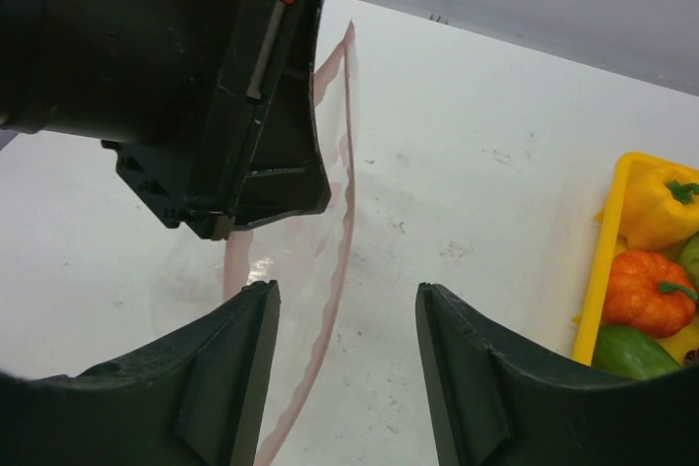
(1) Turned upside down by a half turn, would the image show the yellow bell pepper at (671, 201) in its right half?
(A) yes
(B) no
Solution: B
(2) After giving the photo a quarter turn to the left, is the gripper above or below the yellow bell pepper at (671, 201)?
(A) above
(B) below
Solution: B
